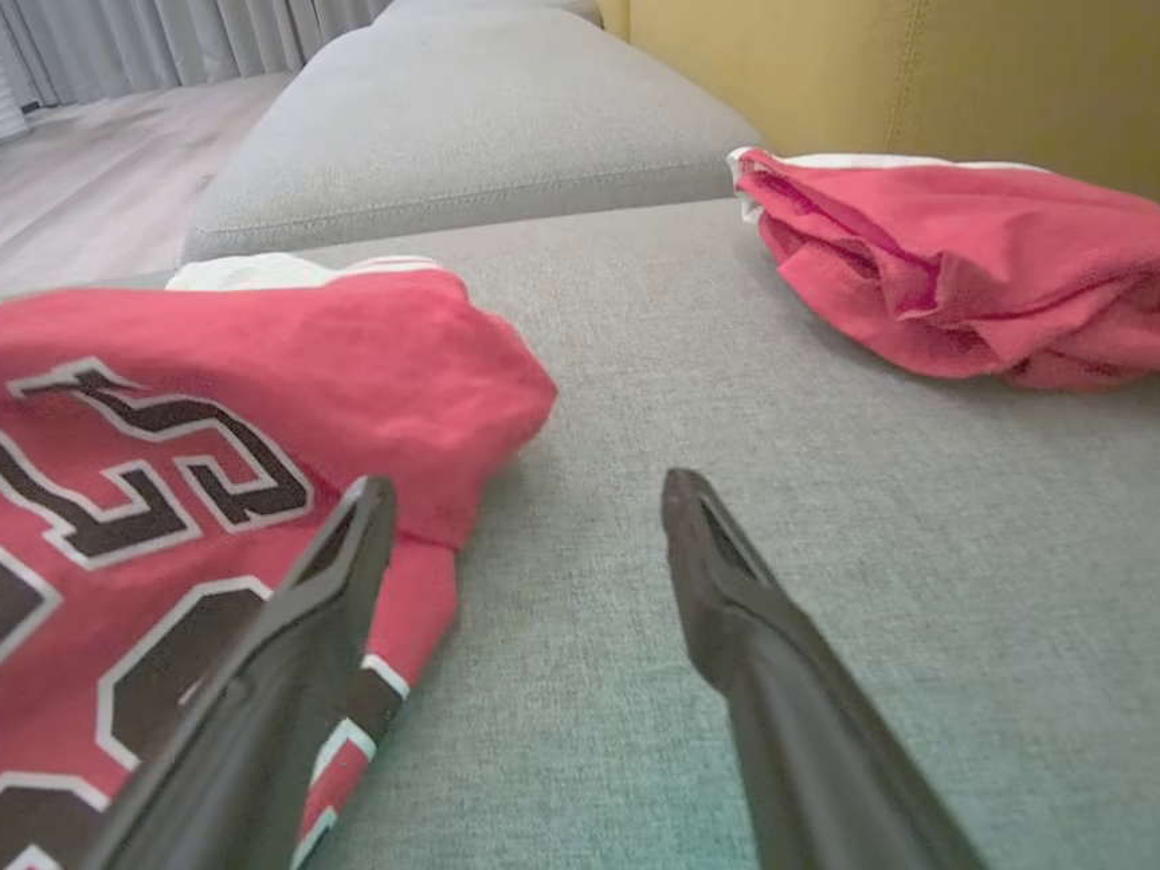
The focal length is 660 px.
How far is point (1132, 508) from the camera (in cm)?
17.0
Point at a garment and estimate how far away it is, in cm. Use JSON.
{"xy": [2, 532], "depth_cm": 13.5}
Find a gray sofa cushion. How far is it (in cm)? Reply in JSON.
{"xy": [492, 116], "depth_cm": 61.3}
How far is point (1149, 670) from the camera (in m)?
0.137
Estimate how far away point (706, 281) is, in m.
0.282
